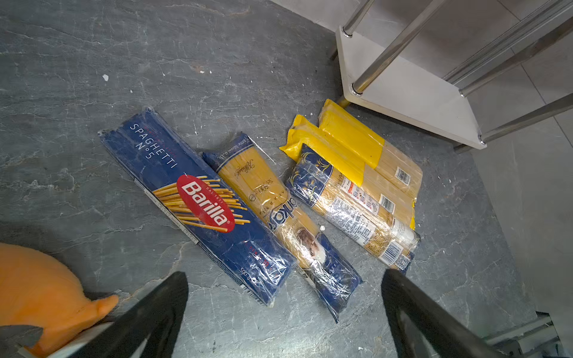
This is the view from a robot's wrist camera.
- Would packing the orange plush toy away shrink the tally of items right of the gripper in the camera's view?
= no
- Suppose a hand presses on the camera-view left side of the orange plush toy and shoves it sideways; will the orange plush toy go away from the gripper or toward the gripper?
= toward the gripper
